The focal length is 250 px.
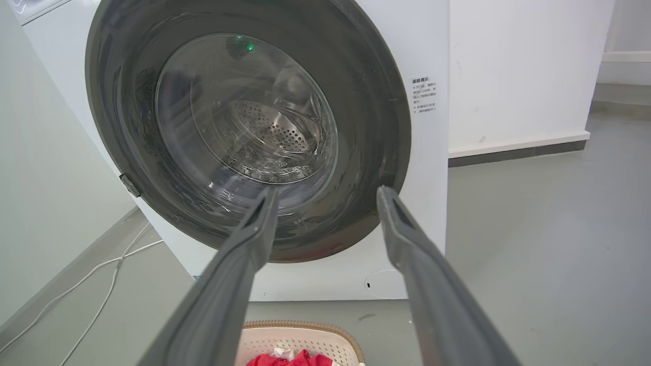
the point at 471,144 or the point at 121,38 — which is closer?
the point at 121,38

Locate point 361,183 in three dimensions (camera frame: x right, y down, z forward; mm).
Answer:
(60, 5, 390)

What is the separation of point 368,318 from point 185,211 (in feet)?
1.594

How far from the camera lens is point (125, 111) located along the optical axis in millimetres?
398

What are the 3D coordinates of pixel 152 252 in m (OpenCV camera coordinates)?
(-0.739, 0.318, 1.083)

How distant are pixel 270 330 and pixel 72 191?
4.037ft

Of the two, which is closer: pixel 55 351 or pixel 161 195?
pixel 161 195

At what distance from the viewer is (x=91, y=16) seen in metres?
0.347

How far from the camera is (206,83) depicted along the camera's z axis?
1.327ft

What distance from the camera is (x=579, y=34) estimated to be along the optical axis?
73.6 cm

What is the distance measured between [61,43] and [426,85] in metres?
0.555

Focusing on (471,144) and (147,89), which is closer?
(147,89)

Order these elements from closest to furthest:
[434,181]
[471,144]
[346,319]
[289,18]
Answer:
1. [289,18]
2. [434,181]
3. [346,319]
4. [471,144]

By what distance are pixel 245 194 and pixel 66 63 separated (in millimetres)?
356

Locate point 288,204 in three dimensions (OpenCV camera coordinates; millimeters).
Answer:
(-66, 46, 480)

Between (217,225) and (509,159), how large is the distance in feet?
3.596

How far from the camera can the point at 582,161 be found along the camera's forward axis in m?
0.872

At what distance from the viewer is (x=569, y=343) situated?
0.457m

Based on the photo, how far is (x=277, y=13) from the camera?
0.932ft

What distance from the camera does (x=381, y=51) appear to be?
27.2 cm

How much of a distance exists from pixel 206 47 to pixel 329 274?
506 mm

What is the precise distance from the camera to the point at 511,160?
98.7 centimetres

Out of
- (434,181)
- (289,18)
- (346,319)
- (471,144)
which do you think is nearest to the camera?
(289,18)
